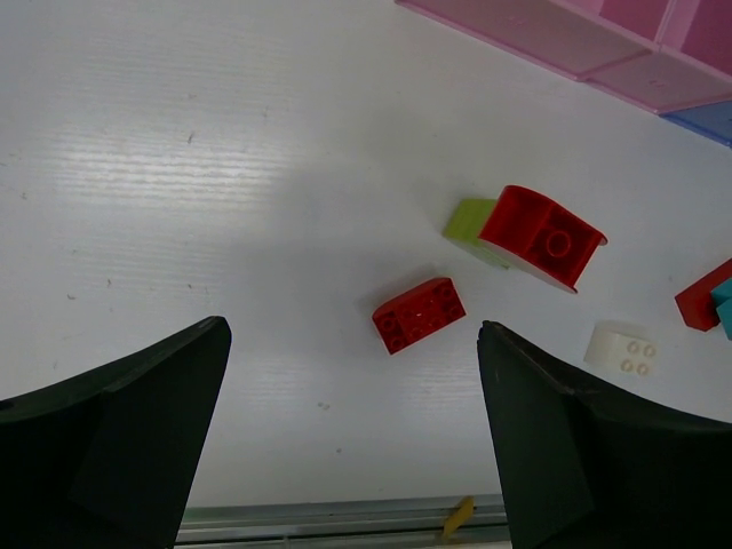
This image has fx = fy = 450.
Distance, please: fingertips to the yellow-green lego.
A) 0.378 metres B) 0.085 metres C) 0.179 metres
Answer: C) 0.179 metres
